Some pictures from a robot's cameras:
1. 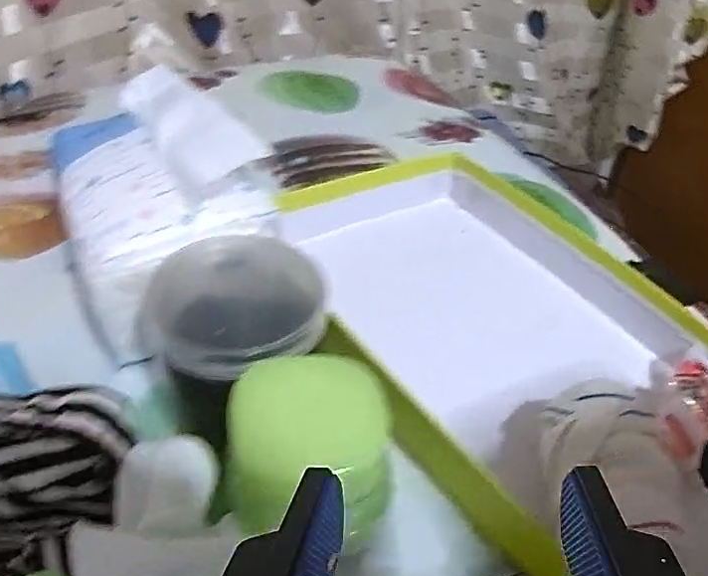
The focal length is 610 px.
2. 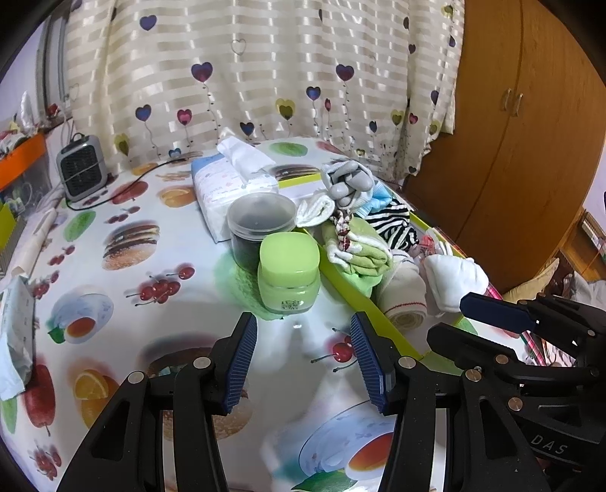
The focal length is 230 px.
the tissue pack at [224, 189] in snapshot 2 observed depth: 9 inches
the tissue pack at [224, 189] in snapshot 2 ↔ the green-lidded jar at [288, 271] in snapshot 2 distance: 5 inches
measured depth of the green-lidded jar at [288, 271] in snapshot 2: 7 inches
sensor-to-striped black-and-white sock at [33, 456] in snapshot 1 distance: 7 inches
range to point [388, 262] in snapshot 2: 7 inches
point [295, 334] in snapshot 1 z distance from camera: 8 inches
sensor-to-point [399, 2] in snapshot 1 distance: 28 inches
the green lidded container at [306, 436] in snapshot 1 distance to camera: 7 inches
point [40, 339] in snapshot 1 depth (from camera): 11 inches
